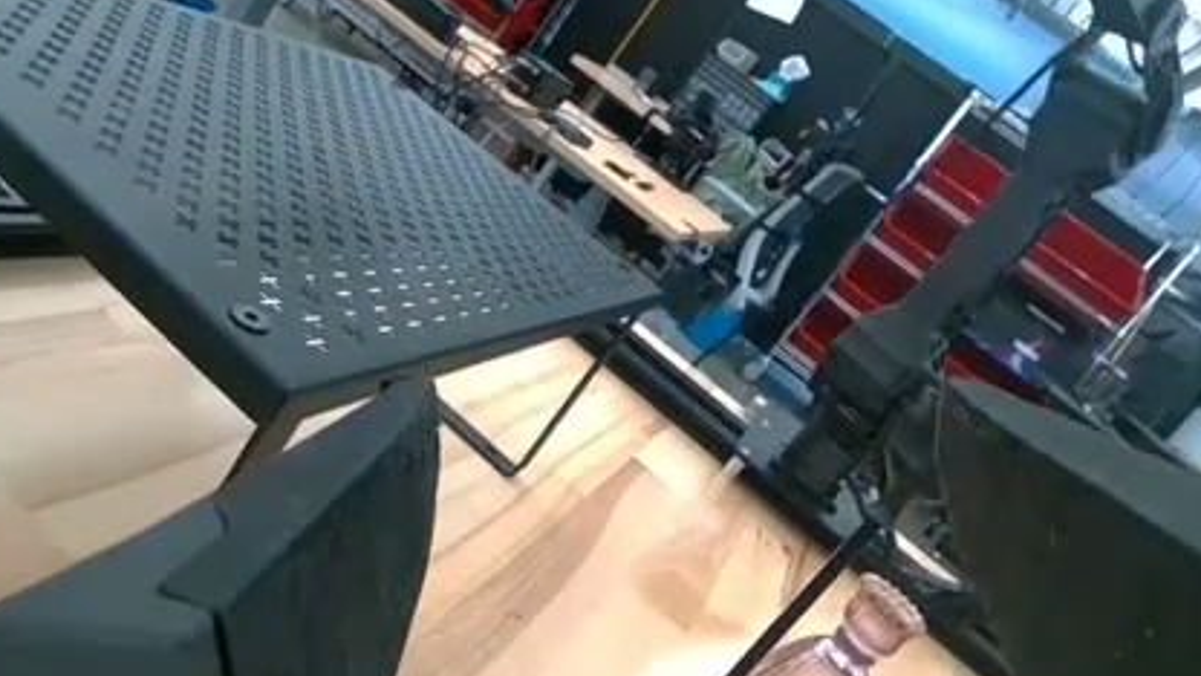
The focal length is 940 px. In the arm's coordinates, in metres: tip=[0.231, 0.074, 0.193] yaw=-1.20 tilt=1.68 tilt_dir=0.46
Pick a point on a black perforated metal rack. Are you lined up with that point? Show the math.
Black perforated metal rack: pixel (313, 232)
Going straight down, the gripper lands: below the image
Offset right in the image ≈ -0.078 m
Offset up in the image ≈ 0.177 m
Image right, in the arm's axes = (cos(yaw), sin(yaw)) = (cos(-1.20), sin(-1.20)) = (0.362, -0.932)
Image up, in the arm's axes = (-sin(yaw), cos(yaw)) = (0.932, 0.362)
Move = offset right × image right + offset up × image up = -0.078 × (0.362, -0.932) + 0.177 × (0.932, 0.362) = (0.137, 0.137) m
New position = tip + move = (0.231, 0.074) + (0.137, 0.137) = (0.368, 0.211) m
Distance to move = √(0.137² + 0.137²) = 0.194 m
Lined up (within 0.02 m)? 0.194 ≥ 0.02, so no
